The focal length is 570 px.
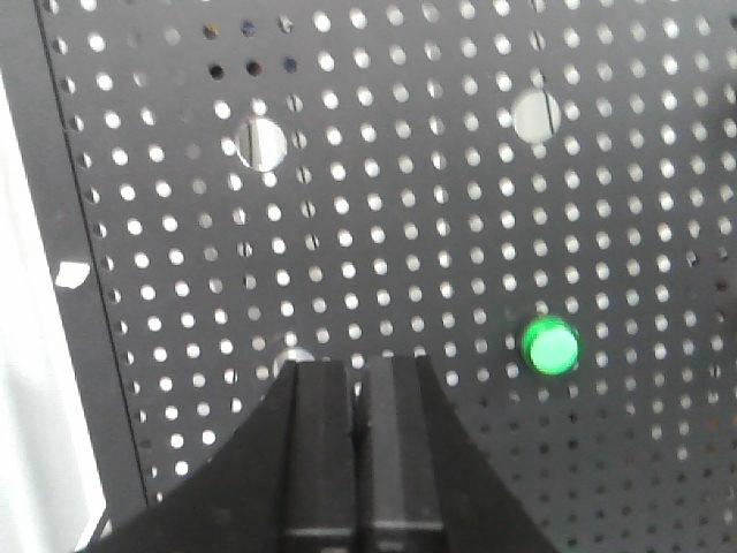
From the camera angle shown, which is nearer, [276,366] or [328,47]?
[328,47]

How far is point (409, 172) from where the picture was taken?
263 mm

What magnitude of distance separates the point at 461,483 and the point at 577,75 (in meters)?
0.234

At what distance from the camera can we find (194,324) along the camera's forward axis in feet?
0.902

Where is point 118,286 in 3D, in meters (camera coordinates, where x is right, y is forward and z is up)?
(-0.111, 0.268, -0.015)

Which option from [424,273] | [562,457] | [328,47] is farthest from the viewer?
[562,457]

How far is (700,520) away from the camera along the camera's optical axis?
1.071 feet

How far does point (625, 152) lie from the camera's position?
27.1 centimetres

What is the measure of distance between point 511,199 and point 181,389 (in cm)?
18.6

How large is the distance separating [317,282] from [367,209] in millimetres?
43

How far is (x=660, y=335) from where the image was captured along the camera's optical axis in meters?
0.296

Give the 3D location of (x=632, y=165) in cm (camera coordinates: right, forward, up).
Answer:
(13.3, 27.3, 4.3)

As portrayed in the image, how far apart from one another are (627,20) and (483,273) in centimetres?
13.2

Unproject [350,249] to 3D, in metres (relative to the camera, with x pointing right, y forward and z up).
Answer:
(-0.002, 0.269, 0.002)

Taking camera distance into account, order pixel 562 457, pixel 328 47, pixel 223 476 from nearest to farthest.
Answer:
1. pixel 223 476
2. pixel 328 47
3. pixel 562 457

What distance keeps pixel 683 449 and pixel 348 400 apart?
0.293m

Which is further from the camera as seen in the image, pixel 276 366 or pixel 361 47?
pixel 276 366

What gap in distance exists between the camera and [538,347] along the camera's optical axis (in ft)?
0.907

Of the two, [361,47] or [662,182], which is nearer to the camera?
[361,47]

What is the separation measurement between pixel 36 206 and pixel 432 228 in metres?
0.183

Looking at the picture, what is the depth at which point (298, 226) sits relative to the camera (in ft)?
0.871

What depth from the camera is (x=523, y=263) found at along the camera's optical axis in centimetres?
27.9

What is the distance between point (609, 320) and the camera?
291 millimetres
